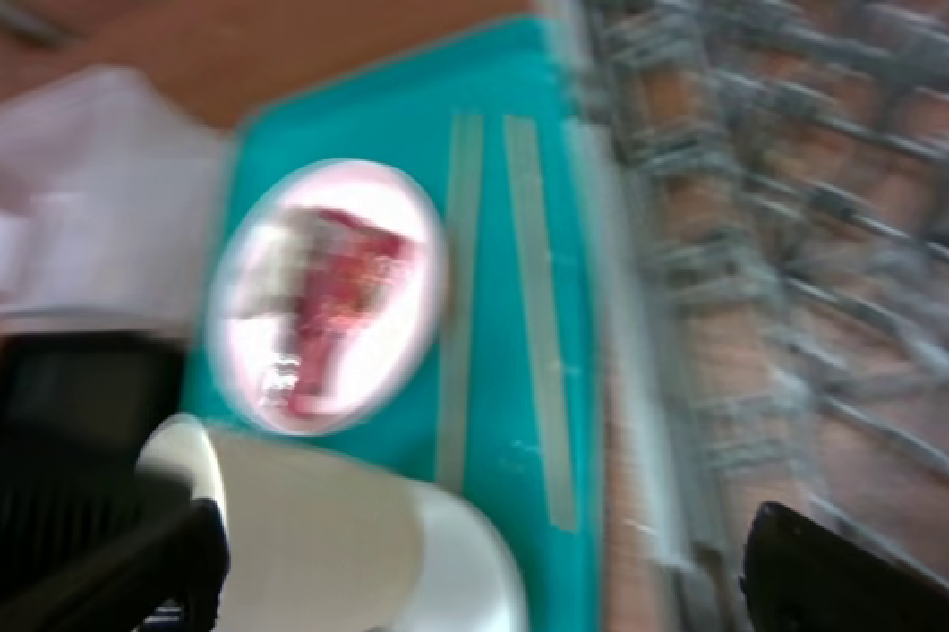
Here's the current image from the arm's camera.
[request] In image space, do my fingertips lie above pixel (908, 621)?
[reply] Yes.
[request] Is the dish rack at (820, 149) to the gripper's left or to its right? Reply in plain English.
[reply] From what I can see, right.
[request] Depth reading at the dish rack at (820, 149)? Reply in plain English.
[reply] The dish rack at (820, 149) sits about 27.1 centimetres away.
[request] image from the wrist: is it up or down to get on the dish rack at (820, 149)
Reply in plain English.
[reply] Up.
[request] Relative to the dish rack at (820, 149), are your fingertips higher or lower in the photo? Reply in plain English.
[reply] The fingertips are lower in the photo.
